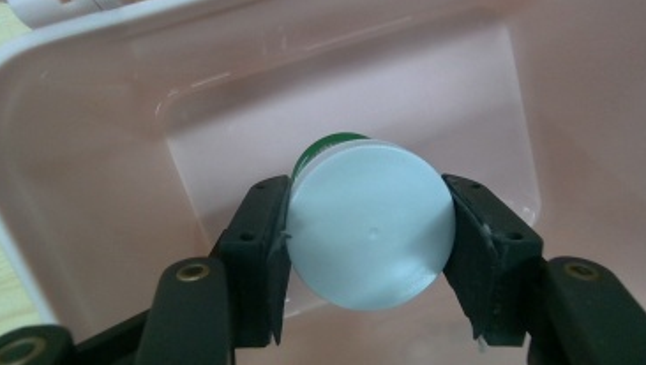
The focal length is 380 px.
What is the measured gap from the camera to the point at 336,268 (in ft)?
0.302

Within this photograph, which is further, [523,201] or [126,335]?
[523,201]

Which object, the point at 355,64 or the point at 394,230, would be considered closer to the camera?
the point at 394,230

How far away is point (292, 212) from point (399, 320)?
163mm

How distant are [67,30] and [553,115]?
0.225 metres

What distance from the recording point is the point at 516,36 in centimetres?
21.6

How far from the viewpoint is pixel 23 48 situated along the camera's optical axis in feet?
0.265

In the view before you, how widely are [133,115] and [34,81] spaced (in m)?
0.086

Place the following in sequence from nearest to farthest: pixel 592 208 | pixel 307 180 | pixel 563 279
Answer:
pixel 563 279 < pixel 307 180 < pixel 592 208

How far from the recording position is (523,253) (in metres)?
0.072

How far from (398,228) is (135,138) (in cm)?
13.6

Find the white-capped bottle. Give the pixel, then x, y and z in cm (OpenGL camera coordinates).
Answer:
(366, 226), at (1.0, -1.0, -9.1)

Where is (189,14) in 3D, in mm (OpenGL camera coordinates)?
(-31, 39, -89)

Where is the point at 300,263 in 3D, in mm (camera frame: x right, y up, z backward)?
(-5, -19, -92)

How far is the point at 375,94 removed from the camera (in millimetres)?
217

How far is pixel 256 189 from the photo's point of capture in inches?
3.82

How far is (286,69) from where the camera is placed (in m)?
0.208

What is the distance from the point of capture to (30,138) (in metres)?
0.101
